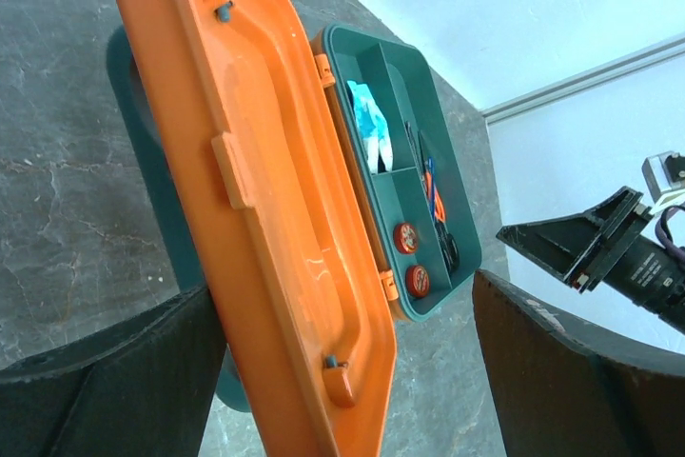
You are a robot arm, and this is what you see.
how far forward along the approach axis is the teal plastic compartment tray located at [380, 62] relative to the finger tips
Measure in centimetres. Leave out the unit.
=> 23.9
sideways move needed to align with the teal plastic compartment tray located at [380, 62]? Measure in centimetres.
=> right 2.2
